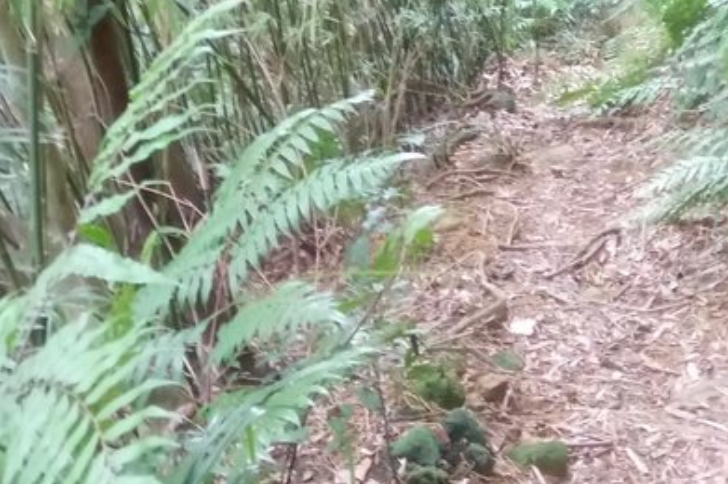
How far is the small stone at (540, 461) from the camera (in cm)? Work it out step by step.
Opposite edges: (508, 451), (569, 473)
Physical size ≈ 10.4 cm
Apparent size = sqrt((569 - 508)^2 + (473 - 451)^2) = 65 px
Focal length ≈ 1110 px
Depth = focal length * physical size / apparent size = 1110 * 10.4 / 65 = 177.6 cm
